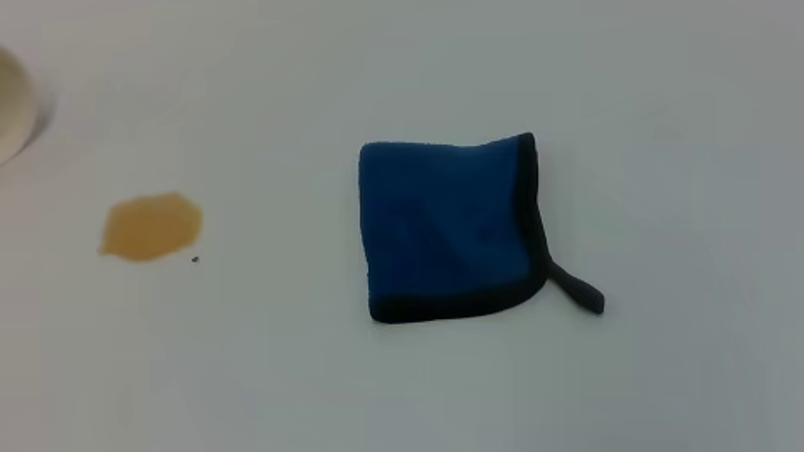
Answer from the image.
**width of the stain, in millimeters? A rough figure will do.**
I'd say 57 millimeters.

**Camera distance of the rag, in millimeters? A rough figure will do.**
I'd estimate 582 millimeters.

